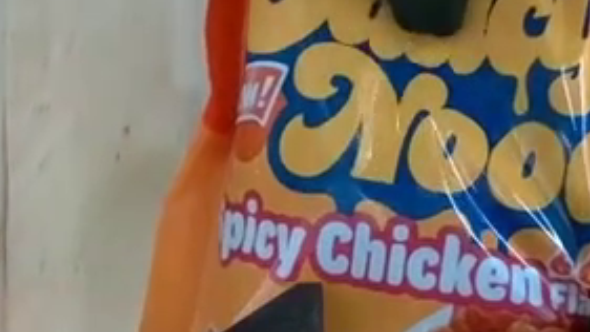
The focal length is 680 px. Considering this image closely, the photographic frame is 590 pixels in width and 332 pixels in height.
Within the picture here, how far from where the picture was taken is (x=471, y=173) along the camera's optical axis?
0.098 meters

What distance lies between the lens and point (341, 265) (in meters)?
0.102

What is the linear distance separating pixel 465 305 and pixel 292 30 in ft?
0.160

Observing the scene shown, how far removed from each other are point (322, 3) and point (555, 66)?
0.036 m

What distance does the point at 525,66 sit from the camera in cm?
9.7

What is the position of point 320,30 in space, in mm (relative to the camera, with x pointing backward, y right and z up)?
(-105, 4, 20)

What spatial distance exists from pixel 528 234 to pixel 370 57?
35 mm

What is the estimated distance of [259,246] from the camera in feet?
0.349

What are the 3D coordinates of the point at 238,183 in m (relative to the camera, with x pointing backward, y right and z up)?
(-0.109, -0.008, -0.003)

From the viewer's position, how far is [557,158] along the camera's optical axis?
9.4cm

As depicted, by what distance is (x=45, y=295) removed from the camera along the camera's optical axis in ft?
0.432

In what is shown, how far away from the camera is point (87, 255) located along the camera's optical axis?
131mm

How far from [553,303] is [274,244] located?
42 mm

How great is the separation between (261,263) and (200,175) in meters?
0.020

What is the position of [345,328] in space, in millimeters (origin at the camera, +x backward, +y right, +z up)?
(-102, 8, -24)

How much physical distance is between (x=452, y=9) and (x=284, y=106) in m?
0.029

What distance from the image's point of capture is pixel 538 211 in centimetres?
9.5

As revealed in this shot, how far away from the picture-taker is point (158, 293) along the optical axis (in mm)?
116
